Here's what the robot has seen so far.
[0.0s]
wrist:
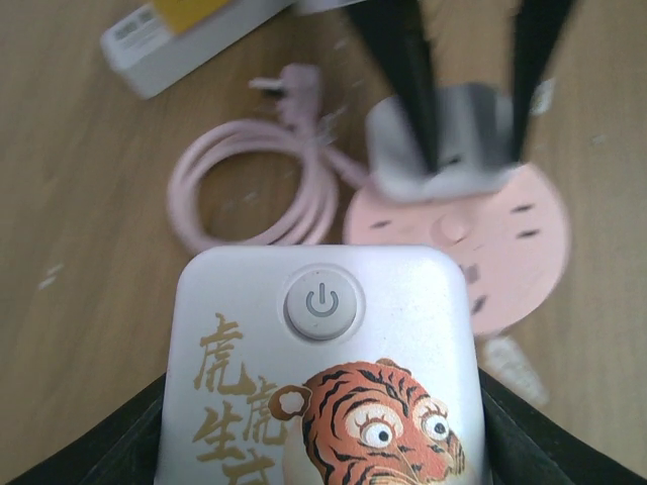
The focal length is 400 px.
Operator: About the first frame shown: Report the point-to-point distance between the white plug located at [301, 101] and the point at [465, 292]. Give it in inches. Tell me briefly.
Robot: 8.5 inches
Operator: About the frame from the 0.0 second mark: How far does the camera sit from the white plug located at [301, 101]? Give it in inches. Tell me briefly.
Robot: 10.2 inches, roughly.
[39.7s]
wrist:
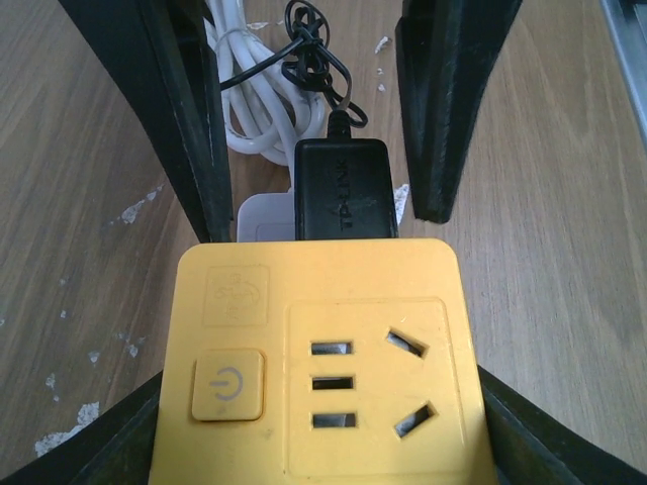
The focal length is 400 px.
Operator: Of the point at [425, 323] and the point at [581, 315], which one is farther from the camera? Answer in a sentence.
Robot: The point at [581, 315] is further.
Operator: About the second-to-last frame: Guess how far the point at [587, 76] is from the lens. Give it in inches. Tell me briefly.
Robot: Close to 9.0 inches.
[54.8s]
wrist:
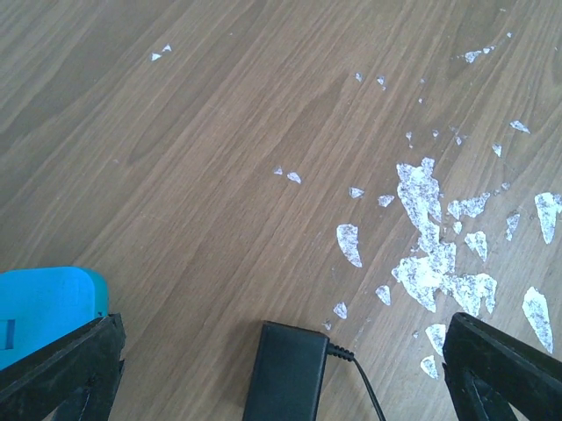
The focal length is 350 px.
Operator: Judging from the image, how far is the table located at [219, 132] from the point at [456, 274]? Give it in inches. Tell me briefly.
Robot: About 6.7 inches, straight-line.
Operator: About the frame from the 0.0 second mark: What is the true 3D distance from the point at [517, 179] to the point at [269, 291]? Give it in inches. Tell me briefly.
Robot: Just about 6.2 inches.
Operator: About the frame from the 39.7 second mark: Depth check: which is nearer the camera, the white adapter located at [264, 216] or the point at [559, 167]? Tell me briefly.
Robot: Looks like the white adapter located at [264, 216].
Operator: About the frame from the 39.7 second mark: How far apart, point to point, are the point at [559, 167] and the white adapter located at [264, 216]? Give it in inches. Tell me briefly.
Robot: ~6.1 inches
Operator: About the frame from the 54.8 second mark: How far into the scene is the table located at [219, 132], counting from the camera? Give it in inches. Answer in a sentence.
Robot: I'd say 8.6 inches.
